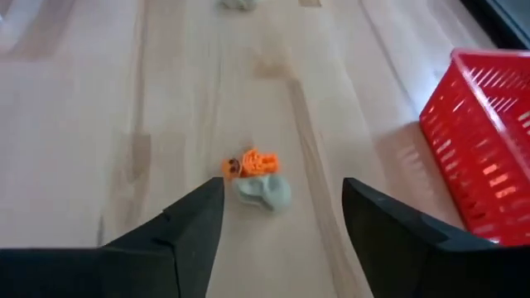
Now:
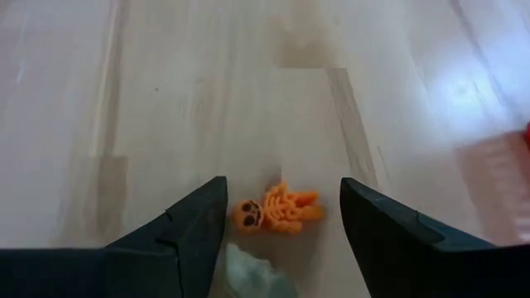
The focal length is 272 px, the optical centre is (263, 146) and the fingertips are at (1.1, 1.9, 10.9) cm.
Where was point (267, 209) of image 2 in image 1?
[244, 163]
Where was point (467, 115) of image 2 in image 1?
[382, 112]
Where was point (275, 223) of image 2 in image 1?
[249, 171]
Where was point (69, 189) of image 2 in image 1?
[114, 153]
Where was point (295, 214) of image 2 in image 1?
[261, 167]
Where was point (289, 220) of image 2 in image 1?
[257, 170]
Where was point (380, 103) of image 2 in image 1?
[322, 103]
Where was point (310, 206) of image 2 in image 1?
[271, 163]
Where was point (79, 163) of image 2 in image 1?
[118, 138]
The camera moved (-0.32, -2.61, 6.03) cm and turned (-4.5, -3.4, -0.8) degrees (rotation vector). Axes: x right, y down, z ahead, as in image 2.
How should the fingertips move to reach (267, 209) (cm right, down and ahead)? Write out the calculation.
Same point in image 1: (244, 163)
Lens distortion: small
With the camera's turn undone = (244, 163) rotated by (4.5, 3.4, 0.8) degrees = (260, 141)
Disparity in y = 141 - 209 = -68 px
Pixels from centre = 141 - 146 = -5 px
Depth = (focal length × move down - pixels from centre × move ahead) / disparity = (272 × (-2.61) - (-5) × 6.03) / (-68) = (-709.92 - (-30.15)) / (-68) = -679.77 / (-68) = 10.0 cm
Right of the camera = (x - centre x) × depth / focal length = (267 - 263) × 10.0 / 272 = 0.1 cm
Down from the camera = (y - centre y) × depth / focal length = (209 - 146) × 10.0 / 272 = 2.3 cm
From the fingertips = (right, down, depth) - fingertips = (0.1, 2.3, 10.0) - (1.1, 1.9, 10.9) = (-1.0, 0.4, -0.9) cm
Is that point where the fingertips would close? yes
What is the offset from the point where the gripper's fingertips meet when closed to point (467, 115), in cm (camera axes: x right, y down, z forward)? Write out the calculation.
Same point in image 1: (382, 112)
Lens distortion: small
With the camera's turn undone = (382, 112) rotated by (4.5, 3.4, 0.8) degrees = (404, 91)
Disparity in x = 404 - 467 = -63 px
Pixels from centre = 404 - 263 = 141 px
Depth = (focal length × move right - pixels from centre × move ahead) / disparity = (272 × (-0.32) - 141 × 6.03) / (-63) = (-87.04 - 850.23) / (-63) = -937.27 / (-63) = 14.9 cm
Right of the camera ≈ 11.4 cm
Down from the camera ≈ -1.7 cm
From the fingertips = (right, down, depth) - fingertips = (11.4, -1.7, 14.9) - (1.1, 1.9, 10.9) = (10.3, -3.6, 4.0) cm
Is that point where the fingertips would close? no
